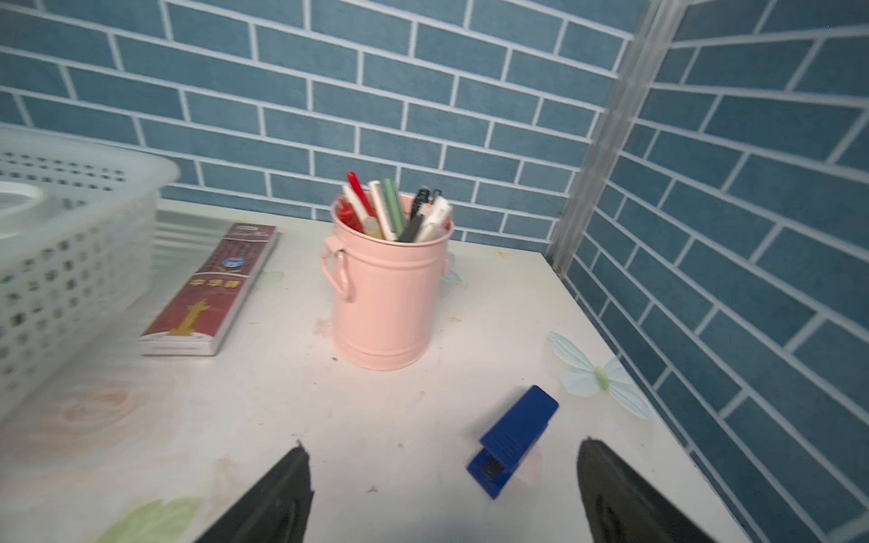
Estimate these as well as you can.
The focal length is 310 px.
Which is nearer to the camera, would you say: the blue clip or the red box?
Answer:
The blue clip
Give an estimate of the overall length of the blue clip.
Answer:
About 8.3 cm
